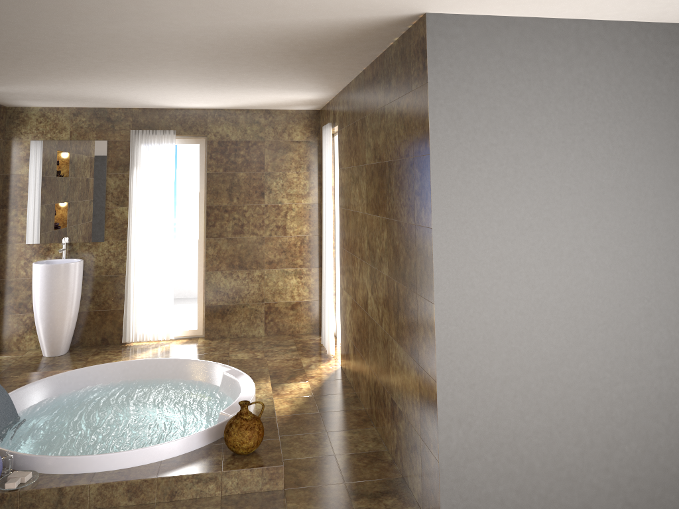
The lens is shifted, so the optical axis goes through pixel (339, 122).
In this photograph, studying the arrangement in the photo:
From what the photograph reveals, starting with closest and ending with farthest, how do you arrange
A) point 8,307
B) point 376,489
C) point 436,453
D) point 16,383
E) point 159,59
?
point 436,453 < point 376,489 < point 159,59 < point 16,383 < point 8,307

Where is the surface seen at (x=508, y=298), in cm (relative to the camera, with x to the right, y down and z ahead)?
(82, 86, 280)

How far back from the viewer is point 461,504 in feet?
8.71

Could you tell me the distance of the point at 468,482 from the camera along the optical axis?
267cm

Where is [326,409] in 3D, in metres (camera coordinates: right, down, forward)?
(-0.09, 2.11, 4.21)

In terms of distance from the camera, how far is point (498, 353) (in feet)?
9.06

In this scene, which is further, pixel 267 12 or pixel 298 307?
pixel 298 307

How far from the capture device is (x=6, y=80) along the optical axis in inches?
180

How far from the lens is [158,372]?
15.5ft

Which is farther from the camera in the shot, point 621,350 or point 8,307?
point 8,307

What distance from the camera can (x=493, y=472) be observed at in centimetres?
270

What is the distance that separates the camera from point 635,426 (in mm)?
2843

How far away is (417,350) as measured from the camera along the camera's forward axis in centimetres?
298

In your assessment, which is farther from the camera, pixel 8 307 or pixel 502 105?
pixel 8 307

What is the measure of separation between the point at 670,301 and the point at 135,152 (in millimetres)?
5135

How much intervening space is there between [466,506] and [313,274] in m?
3.86

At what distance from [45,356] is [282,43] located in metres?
4.30

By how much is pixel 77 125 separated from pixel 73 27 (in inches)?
134

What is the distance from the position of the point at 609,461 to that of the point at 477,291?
41.7 inches

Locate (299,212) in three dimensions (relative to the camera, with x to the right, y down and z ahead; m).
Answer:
(-0.45, 1.01, 6.46)

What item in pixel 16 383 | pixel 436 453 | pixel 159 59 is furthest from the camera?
pixel 16 383

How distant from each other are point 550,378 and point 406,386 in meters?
0.78

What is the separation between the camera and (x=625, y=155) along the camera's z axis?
2.99m
